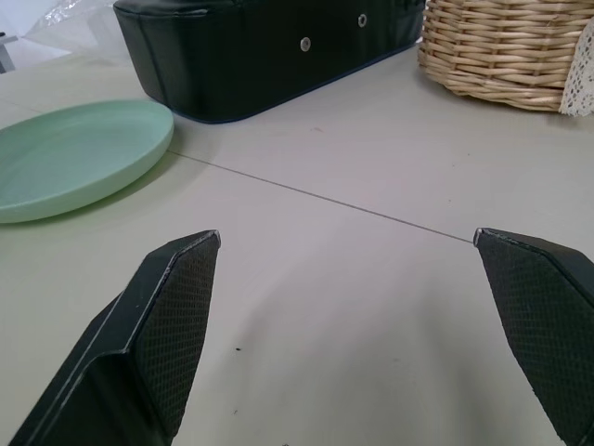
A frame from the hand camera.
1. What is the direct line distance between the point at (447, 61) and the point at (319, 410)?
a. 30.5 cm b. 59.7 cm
a
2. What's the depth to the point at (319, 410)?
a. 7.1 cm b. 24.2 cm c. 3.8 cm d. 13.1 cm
d
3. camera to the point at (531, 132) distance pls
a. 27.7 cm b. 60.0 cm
a
